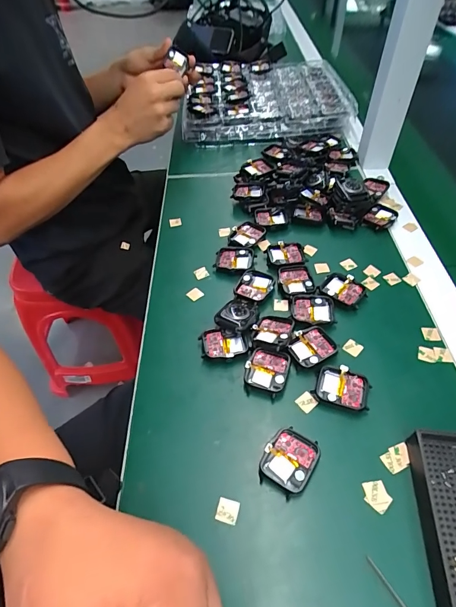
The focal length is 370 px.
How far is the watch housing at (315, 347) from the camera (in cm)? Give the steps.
Endpoints: (292, 357), (327, 335)
True size: about 4.0 cm
Size in pixels = sqrt((327 - 292)^2 + (357 - 335)^2) = 41 px
Distance = focal length * true size / size in pixels = 370 * 4.0 / 41 = 36.1 cm
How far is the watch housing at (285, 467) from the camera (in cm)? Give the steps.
Endpoints: (290, 428), (260, 483)
True size: about 4.9 cm
Size in pixels = sqrt((290 - 260)^2 + (483 - 428)^2) = 63 px
Distance = focal length * true size / size in pixels = 370 * 4.9 / 63 = 28.8 cm
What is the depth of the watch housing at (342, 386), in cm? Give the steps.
Endpoints: (316, 380), (367, 395)
True size: about 4.7 cm
Size in pixels = sqrt((367 - 316)^2 + (395 - 380)^2) = 53 px
Distance = focal length * true size / size in pixels = 370 * 4.7 / 53 = 32.8 cm
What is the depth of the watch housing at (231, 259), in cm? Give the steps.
Endpoints: (215, 258), (253, 261)
True size: about 4.6 cm
Size in pixels = sqrt((253 - 215)^2 + (261 - 258)^2) = 38 px
Distance = focal length * true size / size in pixels = 370 * 4.6 / 38 = 44.8 cm
